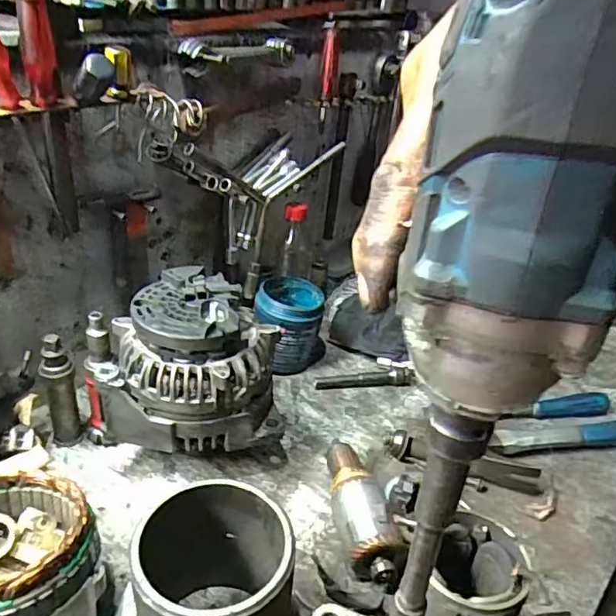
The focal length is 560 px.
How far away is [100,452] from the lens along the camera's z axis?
604 mm

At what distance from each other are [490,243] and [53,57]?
1.540 ft

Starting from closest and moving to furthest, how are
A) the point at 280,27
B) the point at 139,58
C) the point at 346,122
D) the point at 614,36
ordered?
the point at 614,36, the point at 139,58, the point at 280,27, the point at 346,122

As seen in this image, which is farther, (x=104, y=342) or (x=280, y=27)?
(x=280, y=27)

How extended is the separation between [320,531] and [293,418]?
0.165 meters

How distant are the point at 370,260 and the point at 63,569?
33.5 cm

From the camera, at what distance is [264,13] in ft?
2.268

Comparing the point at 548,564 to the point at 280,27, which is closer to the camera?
the point at 548,564

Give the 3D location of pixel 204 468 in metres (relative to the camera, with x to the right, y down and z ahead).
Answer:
(-0.112, 0.174, 0.596)

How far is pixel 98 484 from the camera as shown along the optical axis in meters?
0.570

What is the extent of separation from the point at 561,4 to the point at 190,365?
0.434 meters

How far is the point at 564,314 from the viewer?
0.494ft

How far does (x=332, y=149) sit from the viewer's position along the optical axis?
712 mm

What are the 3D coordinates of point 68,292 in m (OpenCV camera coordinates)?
(-0.273, -0.017, 0.630)

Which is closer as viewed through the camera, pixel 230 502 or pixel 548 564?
pixel 230 502

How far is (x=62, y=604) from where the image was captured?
0.378 meters

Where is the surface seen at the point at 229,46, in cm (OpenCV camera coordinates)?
(-9.2, -30.6, 66.3)

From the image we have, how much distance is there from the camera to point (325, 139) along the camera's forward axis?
0.848 m

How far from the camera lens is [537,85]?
0.125 metres

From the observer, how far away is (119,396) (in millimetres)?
512

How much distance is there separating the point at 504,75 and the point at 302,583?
0.473 metres

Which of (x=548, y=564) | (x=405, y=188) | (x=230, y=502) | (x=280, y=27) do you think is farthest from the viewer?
(x=280, y=27)

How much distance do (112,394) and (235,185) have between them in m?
0.274
